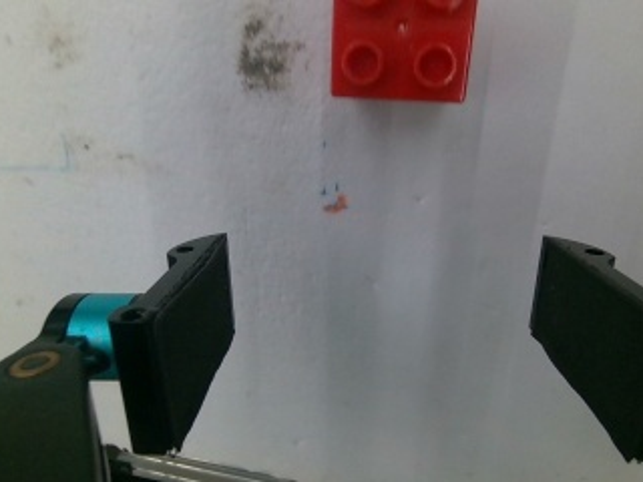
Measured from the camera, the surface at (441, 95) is ten centimetres away.
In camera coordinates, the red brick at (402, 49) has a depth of ten centimetres.
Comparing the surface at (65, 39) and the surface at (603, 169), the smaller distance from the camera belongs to the surface at (603, 169).
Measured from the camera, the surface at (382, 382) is seventeen centimetres away.
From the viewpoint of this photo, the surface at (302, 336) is eighteen centimetres away.
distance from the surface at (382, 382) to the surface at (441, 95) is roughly twelve centimetres
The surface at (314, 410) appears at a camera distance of nineteen centimetres.
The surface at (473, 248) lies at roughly fifteen centimetres from the camera.
